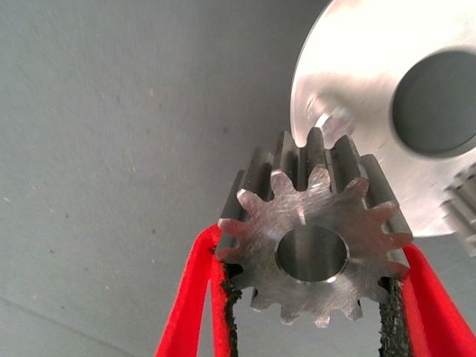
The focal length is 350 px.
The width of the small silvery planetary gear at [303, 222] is 4 centimetres.
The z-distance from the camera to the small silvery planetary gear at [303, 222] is 7 centimetres.
